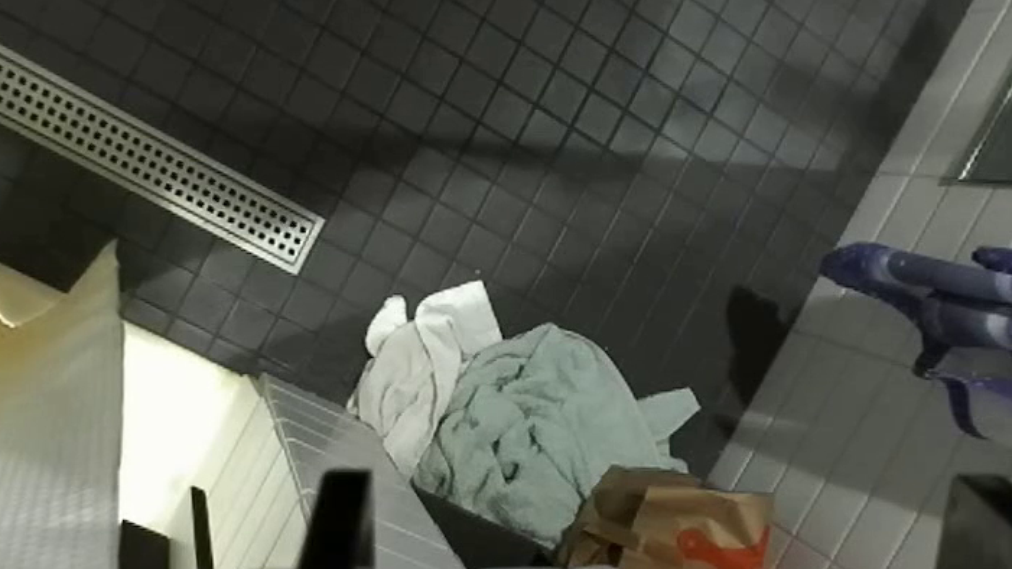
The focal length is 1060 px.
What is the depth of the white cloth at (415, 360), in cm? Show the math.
Physical size ≈ 12.5 cm
Endpoints: (368, 329), (455, 386)
Apparent size = √((455 − 368)² + (386 − 329)²) = 104 px
Depth = focal length × physical size ÷ apparent size = 1060 × 12.5 ÷ 104 = 127.4 cm
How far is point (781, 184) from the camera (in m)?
1.393
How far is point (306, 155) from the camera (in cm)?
120.7
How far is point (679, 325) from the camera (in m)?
1.403
